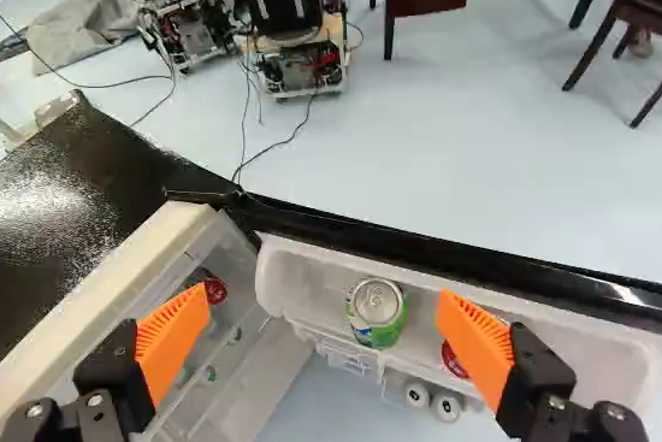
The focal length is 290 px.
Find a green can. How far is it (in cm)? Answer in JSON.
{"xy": [374, 301], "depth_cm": 29.4}
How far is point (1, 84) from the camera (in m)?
2.562
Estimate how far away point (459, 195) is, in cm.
122.1
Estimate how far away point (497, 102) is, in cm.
146.0
